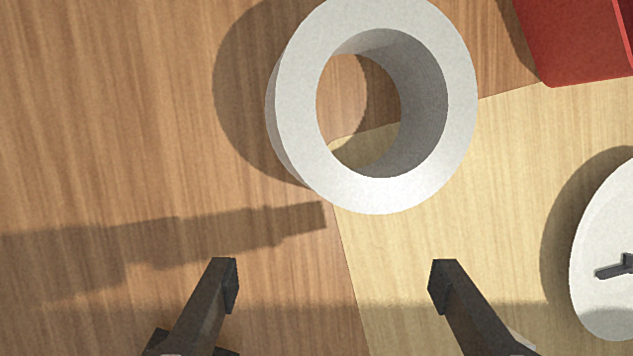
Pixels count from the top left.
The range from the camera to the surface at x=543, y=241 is 26 cm.
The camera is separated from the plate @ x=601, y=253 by 28 cm.
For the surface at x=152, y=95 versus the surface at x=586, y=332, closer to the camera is the surface at x=152, y=95.
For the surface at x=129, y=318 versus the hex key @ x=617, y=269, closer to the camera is the surface at x=129, y=318.
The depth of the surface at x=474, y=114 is 17 cm.
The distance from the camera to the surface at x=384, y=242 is 22 cm.
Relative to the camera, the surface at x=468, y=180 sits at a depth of 23 cm.
